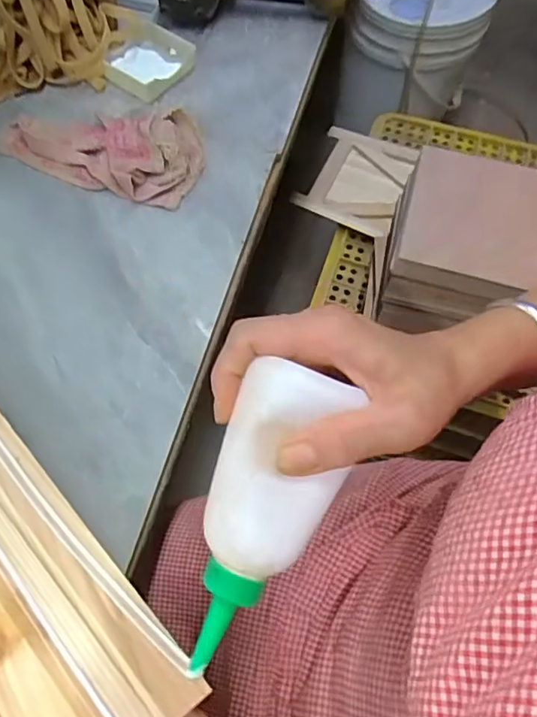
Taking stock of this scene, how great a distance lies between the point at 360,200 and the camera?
976 mm

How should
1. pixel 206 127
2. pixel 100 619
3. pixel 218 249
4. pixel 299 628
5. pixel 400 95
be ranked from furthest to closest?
1. pixel 400 95
2. pixel 206 127
3. pixel 218 249
4. pixel 299 628
5. pixel 100 619

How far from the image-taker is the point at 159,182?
1.561 feet

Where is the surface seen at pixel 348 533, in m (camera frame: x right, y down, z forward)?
(0.061, 0.135, 0.415)

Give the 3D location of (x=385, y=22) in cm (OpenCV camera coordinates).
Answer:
(22.9, -66.2, 114.8)

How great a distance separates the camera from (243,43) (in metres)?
0.591

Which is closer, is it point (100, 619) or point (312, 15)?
point (100, 619)

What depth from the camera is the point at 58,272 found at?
1.441 ft

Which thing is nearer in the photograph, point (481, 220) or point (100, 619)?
point (100, 619)

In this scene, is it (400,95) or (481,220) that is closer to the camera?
(481,220)

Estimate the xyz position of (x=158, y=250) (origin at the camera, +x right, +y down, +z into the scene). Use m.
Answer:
(-0.092, -0.089, 0.457)

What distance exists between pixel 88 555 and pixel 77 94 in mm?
454

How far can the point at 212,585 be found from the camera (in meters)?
0.255

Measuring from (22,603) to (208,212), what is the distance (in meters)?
0.344

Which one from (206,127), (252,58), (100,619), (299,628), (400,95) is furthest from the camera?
(400,95)

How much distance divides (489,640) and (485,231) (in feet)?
1.706

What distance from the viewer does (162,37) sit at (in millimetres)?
569

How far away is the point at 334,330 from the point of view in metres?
0.261

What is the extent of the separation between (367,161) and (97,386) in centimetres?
78.4

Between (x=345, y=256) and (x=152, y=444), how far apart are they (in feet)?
2.131

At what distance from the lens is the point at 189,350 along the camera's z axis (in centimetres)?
41.6

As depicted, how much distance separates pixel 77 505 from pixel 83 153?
0.311 meters

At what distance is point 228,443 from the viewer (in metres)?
0.251
